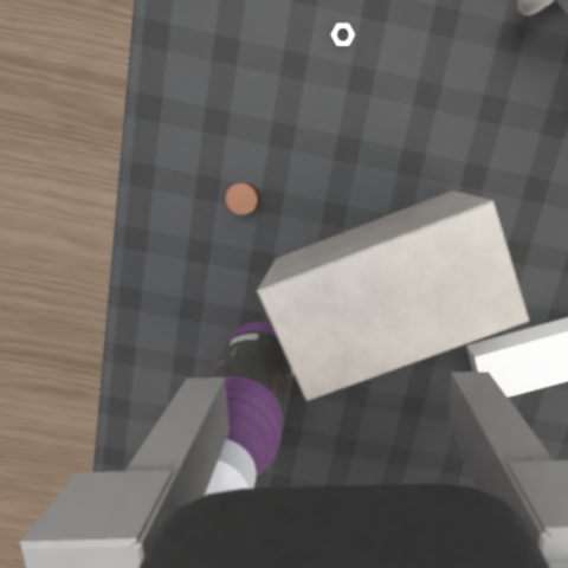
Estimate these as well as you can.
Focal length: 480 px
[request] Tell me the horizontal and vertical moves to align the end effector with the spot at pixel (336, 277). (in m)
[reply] 0.000 m left / 0.036 m up
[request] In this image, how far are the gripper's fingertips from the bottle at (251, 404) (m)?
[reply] 0.043 m
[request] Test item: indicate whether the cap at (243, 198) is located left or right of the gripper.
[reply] left
